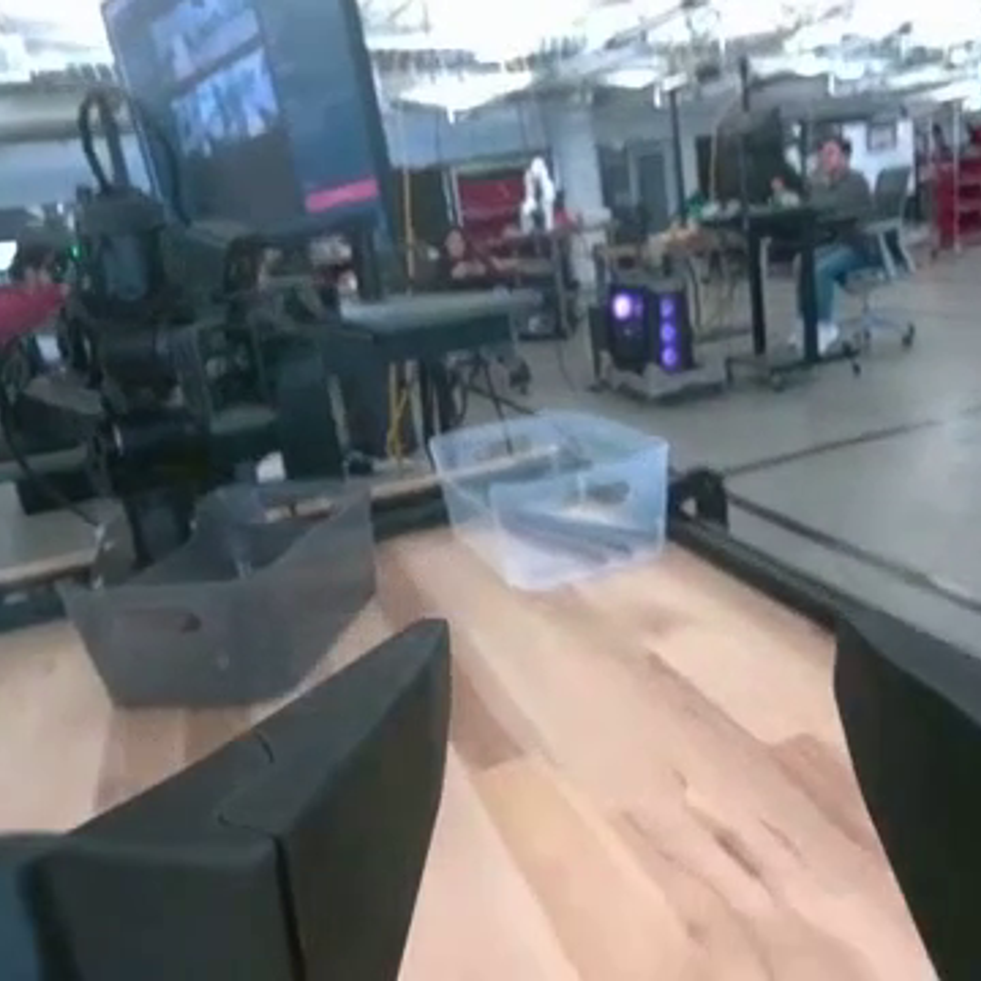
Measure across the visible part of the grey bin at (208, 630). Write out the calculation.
Real span ~ 19.5 cm
Edge pixels: (97, 669), (372, 531)
Apparent span = sqrt((372 - 97)**2 + (669 - 531)**2) = 308 px
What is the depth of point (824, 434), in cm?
366.8
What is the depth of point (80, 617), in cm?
51.6
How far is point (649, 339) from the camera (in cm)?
434.7
